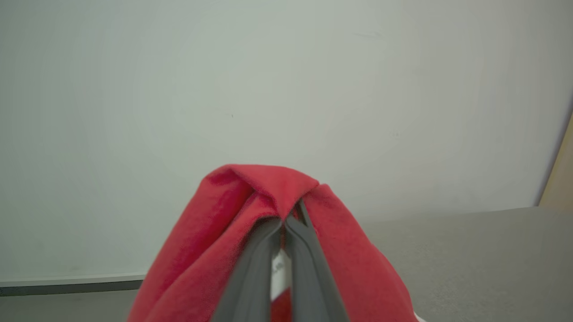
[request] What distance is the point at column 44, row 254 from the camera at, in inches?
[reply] 26.7 in, roughly.
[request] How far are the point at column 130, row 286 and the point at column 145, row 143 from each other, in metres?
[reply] They're about 0.525 m apart.
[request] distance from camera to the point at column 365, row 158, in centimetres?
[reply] I'd estimate 73.5 cm.
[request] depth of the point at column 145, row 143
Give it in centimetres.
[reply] Roughly 62.3 cm.
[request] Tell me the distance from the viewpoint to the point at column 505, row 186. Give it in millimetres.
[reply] Around 858 mm.
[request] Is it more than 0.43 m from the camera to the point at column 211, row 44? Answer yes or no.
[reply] Yes
